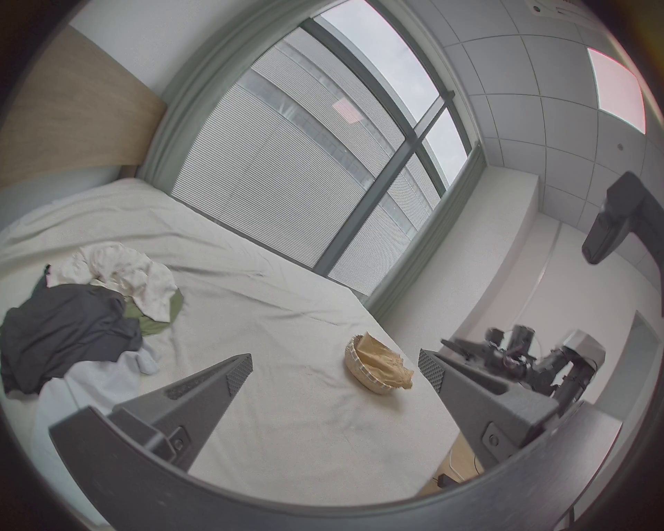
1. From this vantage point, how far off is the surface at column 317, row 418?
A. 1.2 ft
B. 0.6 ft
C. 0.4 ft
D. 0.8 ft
A
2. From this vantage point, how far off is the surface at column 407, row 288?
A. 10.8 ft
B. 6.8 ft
B
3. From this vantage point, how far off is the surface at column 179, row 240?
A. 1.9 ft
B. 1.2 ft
A
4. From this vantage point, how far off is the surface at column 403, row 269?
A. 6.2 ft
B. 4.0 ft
A
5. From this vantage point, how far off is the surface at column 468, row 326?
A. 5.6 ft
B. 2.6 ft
A
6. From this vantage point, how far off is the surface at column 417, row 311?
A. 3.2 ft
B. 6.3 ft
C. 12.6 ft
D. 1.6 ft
B
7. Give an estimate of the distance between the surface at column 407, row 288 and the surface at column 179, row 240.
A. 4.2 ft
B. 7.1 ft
B
